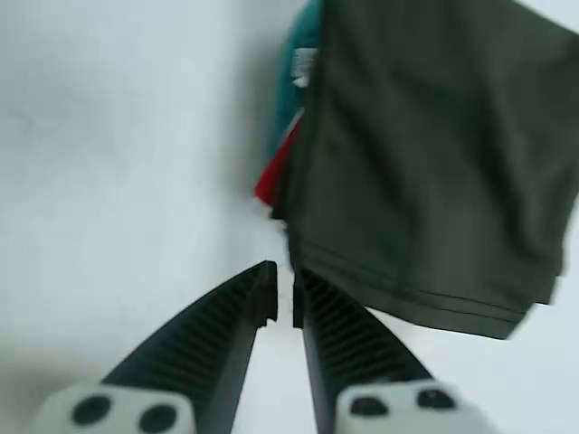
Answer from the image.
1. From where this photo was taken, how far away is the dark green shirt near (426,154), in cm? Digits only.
19.4
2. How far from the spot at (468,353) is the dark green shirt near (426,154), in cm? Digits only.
17.5
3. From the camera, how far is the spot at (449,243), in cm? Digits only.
19.5
